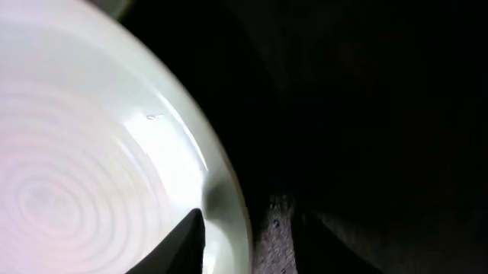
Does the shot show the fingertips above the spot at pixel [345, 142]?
no
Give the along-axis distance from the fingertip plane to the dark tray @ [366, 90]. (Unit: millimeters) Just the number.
21
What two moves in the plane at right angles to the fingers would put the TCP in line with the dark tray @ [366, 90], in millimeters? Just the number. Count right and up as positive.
(47, 48)
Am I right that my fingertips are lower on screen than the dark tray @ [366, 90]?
yes
